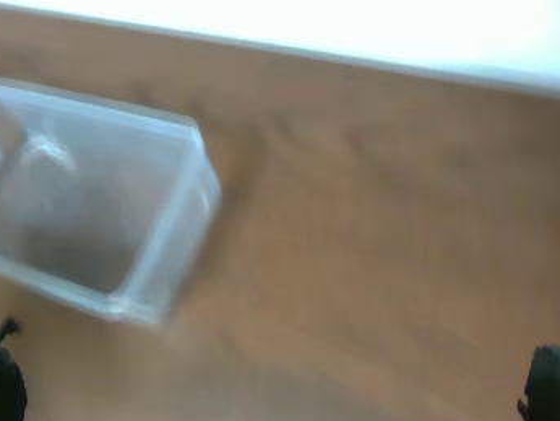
Of the surface at 499,59 and the surface at 155,95, the one sitting further away is the surface at 155,95.
The scene depth at the surface at 129,291 is 43.7 cm.
The straight-line distance between the surface at 142,28 and the surface at 54,244 is 31.8 cm.
Taking the surface at 54,244 as the reference, the surface at 142,28 is farther away by 11.7 cm.
A straight line from the surface at 305,221 to the surface at 104,226 would be 23.0 cm long.
Measured from the camera, the surface at 305,221 is 53.5 cm away.
Measured point to point, the surface at 129,291 and the surface at 155,95 are 30.6 cm apart.
The range from the camera to the surface at 104,226 is 58.9 cm.
